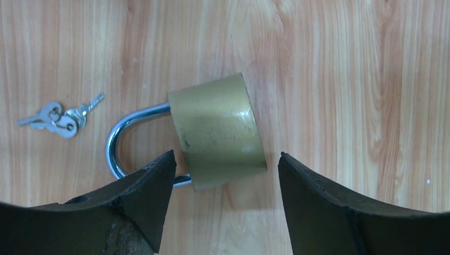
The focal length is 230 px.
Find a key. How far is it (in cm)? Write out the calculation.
Location: (78, 113)
Endpoints: (75, 119), (102, 93)
Apparent size = sqrt((102 - 75)^2 + (119 - 93)^2) = 37 px
Real size: about 2.5 cm
Distance = focal length * real size / apparent size = 230 * 2.5 / 37 = 15.5 cm
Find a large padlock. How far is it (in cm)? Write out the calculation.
Location: (210, 109)
Endpoints: (168, 93), (194, 187)
Apparent size = sqrt((194 - 168)^2 + (187 - 93)^2) = 98 px
Real size: about 6.1 cm
Distance = focal length * real size / apparent size = 230 * 6.1 / 98 = 14.3 cm
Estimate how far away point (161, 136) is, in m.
0.16
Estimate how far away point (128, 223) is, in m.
0.08
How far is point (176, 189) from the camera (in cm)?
16.2
